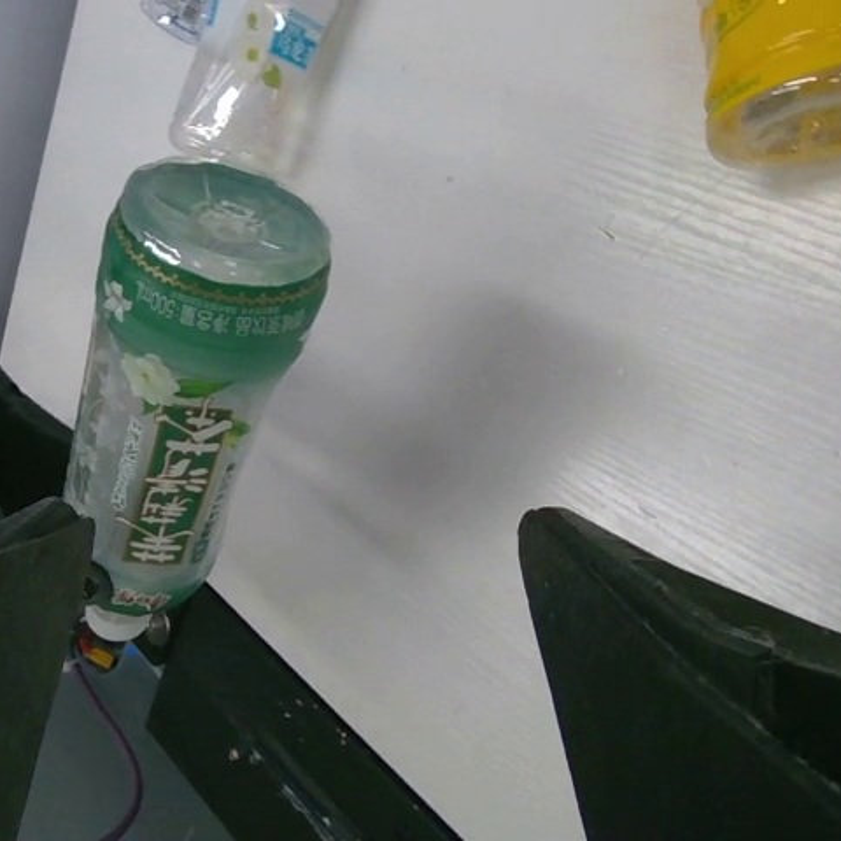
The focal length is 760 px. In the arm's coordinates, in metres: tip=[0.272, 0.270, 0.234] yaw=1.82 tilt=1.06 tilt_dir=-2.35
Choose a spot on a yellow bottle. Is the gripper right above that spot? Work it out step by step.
Yellow bottle: at (829, 69)
Where the gripper would land: (672, 453)
Offset right in the image ≈ 0.064 m
Offset up in the image ≈ 0.120 m
Image right, in the arm's axes = (cos(yaw), sin(yaw)) = (cos(1.82), sin(1.82)) = (-0.247, 0.969)
Image up, in the arm's axes = (-sin(yaw), cos(yaw)) = (-0.969, -0.247)
Move = offset right · image right + offset up · image up = 0.064 · (-0.247, 0.969) + 0.120 · (-0.969, -0.247) = (-0.132, 0.032) m
Goal = tip + move = (0.272, 0.270) + (-0.132, 0.032) = (0.140, 0.302) m
Length of the move = √((-0.132)² + 0.032²) = 0.136 m
Lined up (within 0.02 m)? 0.136 ≥ 0.02, so no
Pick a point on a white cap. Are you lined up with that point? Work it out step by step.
White cap: at (116, 626)
Where the gripper would land: (672, 453)
Offset right in the image ≈ -0.148 m
Offset up in the image ≈ -0.067 m
Image right, in the arm's axes = (cos(yaw), sin(yaw)) = (cos(1.82), sin(1.82)) = (-0.247, 0.969)
Image up, in the arm's axes = (-sin(yaw), cos(yaw)) = (-0.969, -0.247)
Move = offset right · image right + offset up · image up = -0.148 · (-0.247, 0.969) + (-0.067) · (-0.969, -0.247) = (0.101, -0.127) m
Goal = tip + move = (0.272, 0.270) + (0.101, -0.127) = (0.373, 0.143) m
Length of the move = √(0.101² + (-0.127)²) = 0.162 m
Lined up (within 0.02 m)? 0.162 ≥ 0.02, so no
